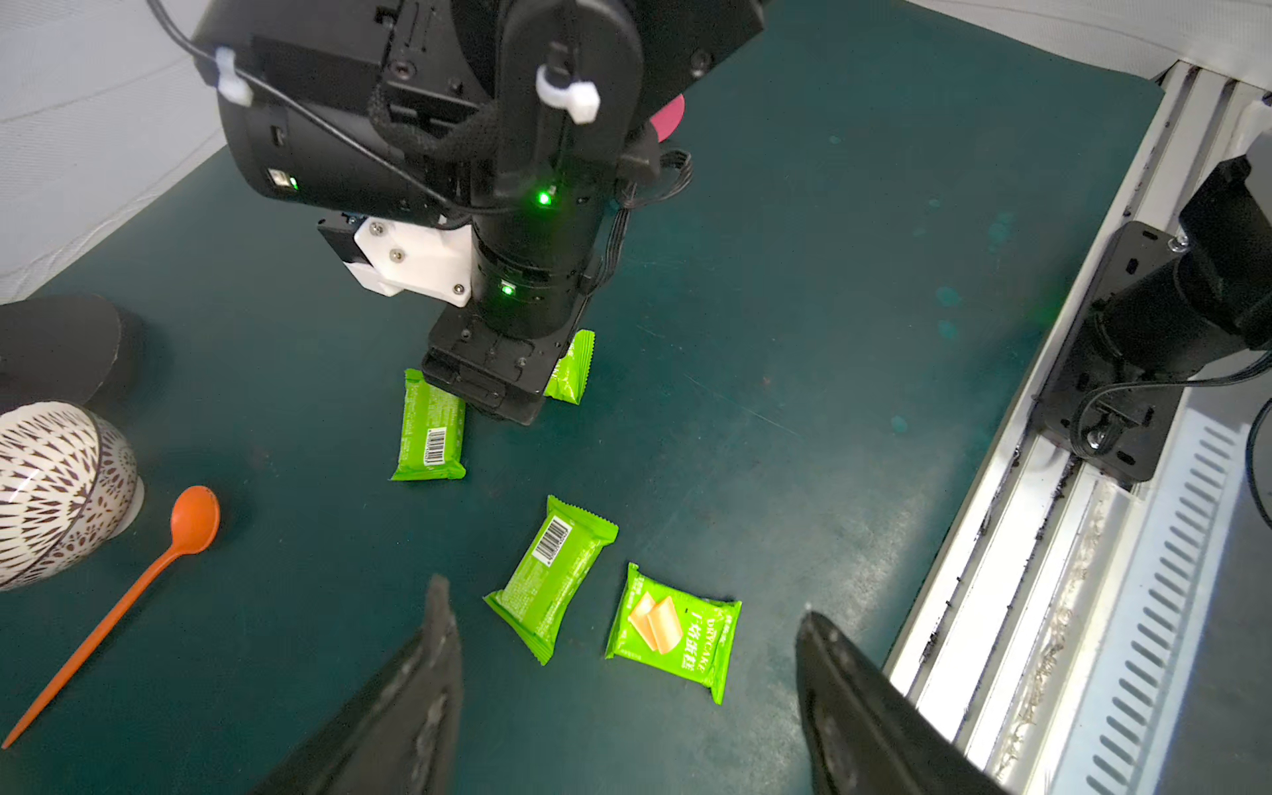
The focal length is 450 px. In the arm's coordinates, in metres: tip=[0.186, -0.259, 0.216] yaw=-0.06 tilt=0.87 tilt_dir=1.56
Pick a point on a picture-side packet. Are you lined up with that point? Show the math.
Picture-side packet: at (674, 633)
Spot straight below the gripper: (648, 603)
Gap right in the image ≈ 0.015 m
Gap up in the image ≈ -0.015 m
Image right, in the arm's axes = (cos(yaw), sin(yaw)) = (cos(-0.06), sin(-0.06)) = (0.998, -0.060)
Image up, in the arm's axes = (-sin(yaw), cos(yaw)) = (0.060, 0.998)
Move = gap right * image right + gap up * image up = 0.015 * (0.998, -0.060) + (-0.015) * (0.060, 0.998) = (0.014, -0.016) m
Target = tip + move = (0.186, -0.259) + (0.014, -0.016) = (0.200, -0.275) m
Distance to move = sqrt(0.014^2 + (-0.016)^2) = 0.021 m
Lined up (within 0.02 m)? 0.021 >= 0.02, so no
